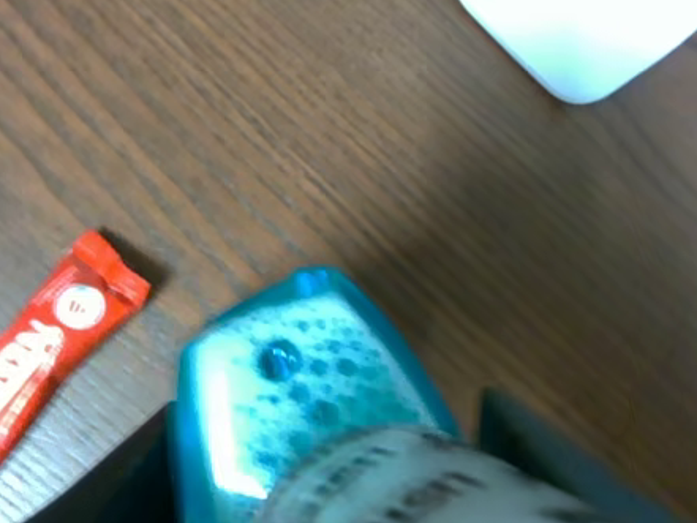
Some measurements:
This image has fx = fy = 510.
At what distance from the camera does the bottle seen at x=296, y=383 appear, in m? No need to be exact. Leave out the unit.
0.08
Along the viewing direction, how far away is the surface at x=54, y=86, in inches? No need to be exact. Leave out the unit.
7
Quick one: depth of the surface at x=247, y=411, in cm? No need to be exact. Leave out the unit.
7
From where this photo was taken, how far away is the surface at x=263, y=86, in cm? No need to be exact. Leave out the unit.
21
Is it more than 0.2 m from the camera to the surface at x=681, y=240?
Yes.
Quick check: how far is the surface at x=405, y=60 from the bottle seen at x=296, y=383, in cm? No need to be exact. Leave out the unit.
18
